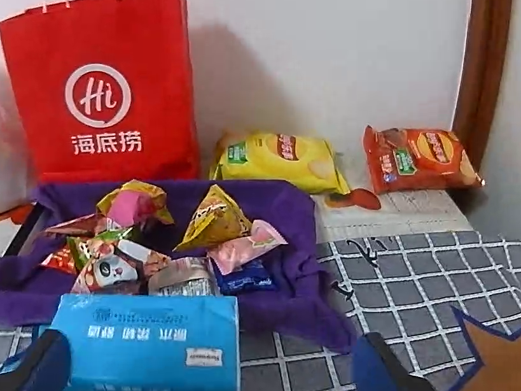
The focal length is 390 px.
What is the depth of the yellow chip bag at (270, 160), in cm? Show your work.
Real size ≈ 17.0 cm
Opposite edges: (216, 154), (336, 168)
Apparent size = √((336 - 216)² + (168 - 154)²) = 121 px
Depth = focal length · real size / apparent size = 390 · 17.0 / 121 = 54.8 cm
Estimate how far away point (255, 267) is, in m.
0.396
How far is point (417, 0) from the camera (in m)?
0.474
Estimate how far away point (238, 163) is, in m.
0.516
